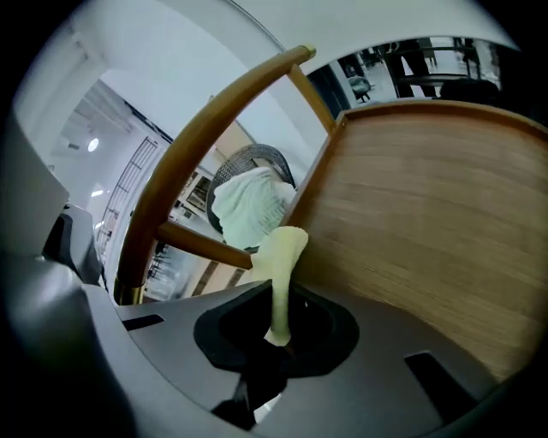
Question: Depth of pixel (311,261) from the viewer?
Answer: ~11.2 centimetres

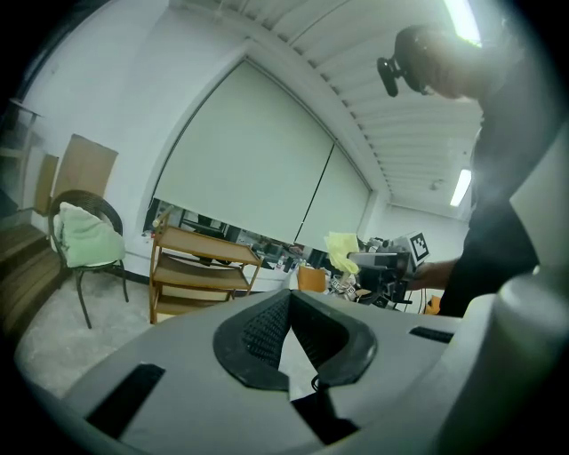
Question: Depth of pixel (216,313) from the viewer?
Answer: ~6.4 centimetres

